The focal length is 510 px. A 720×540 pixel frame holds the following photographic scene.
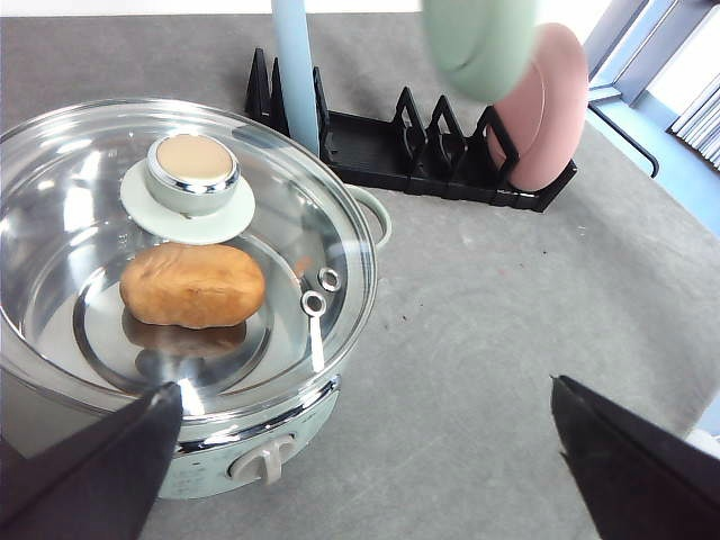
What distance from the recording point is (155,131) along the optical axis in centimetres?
36.2

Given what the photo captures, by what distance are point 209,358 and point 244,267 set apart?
7.6 centimetres

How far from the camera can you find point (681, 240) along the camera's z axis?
2.624 feet

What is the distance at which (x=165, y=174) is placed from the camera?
263mm

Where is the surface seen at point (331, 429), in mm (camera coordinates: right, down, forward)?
(-35, 129, 411)

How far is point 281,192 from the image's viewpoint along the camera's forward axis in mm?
398

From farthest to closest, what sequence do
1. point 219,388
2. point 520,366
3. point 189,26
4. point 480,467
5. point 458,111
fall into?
point 458,111 > point 189,26 > point 520,366 > point 480,467 > point 219,388

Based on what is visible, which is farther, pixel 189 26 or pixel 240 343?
pixel 189 26

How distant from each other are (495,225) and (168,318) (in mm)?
436

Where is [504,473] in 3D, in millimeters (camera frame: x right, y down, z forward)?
(111, 175, 439)

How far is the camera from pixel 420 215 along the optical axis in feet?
2.035

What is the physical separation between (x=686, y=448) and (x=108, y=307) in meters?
0.376

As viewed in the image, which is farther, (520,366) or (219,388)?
(520,366)

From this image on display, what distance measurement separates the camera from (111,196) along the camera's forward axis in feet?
1.192

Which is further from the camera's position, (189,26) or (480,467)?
(189,26)

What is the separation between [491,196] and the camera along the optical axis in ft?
2.206

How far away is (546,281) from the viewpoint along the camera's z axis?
0.622 meters

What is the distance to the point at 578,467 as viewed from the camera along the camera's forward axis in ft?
0.310

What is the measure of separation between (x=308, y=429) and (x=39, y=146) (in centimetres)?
23.9

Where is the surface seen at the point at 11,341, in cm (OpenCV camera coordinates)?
(-17.2, 3.4, 24.4)

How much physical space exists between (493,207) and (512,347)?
0.221m

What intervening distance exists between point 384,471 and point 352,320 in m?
0.162

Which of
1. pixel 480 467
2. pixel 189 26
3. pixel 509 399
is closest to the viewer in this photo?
pixel 480 467
